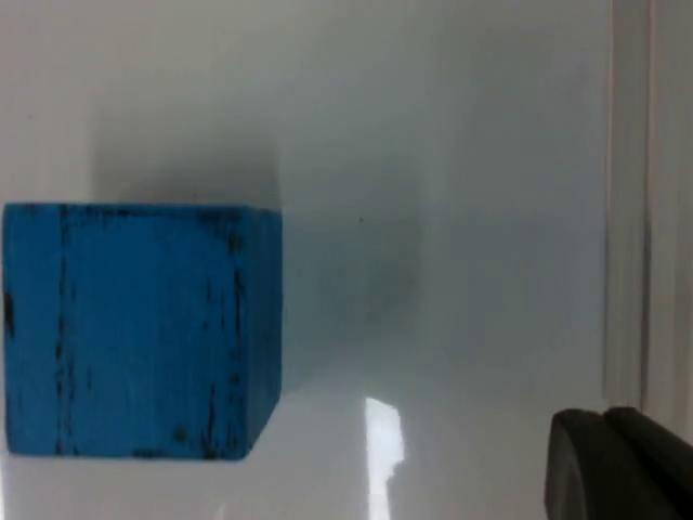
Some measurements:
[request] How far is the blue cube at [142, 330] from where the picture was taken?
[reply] Roughly 13.9 centimetres.
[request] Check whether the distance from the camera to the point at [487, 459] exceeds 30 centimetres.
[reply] no
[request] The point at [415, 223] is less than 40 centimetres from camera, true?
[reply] yes
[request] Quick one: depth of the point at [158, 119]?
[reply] I'd estimate 19.0 centimetres.
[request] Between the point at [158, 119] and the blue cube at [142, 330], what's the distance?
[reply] Roughly 7.7 centimetres in a straight line.
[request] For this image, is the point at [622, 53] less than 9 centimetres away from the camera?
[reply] no
